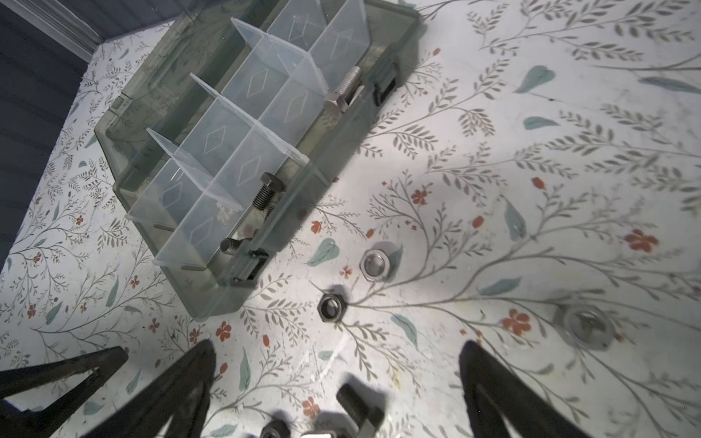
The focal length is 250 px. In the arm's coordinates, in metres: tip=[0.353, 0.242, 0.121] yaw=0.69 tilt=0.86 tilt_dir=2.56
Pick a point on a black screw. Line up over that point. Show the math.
Black screw: pixel (358, 407)
Where the gripper would land: (381, 330)
Gap right in the picture ≈ -0.017 m
Gap up in the picture ≈ -0.046 m
Picture right, in the arm's axes = (cos(yaw), sin(yaw)) = (cos(0.69), sin(0.69)) = (0.771, 0.637)
Picture up, in the arm's axes = (-sin(yaw), cos(yaw)) = (-0.637, 0.771)
Move = gap right × picture right + gap up × picture up = -0.017 × (0.771, 0.637) + (-0.046) × (-0.637, 0.771) = (0.016, -0.046) m
Goal = tip + move = (0.353, 0.242) + (0.016, -0.046) = (0.369, 0.196) m
Distance to move = √(0.016² + (-0.046)²) = 0.049 m
Lined up before moving (within 0.02 m)? 0.049 ≥ 0.02, so no
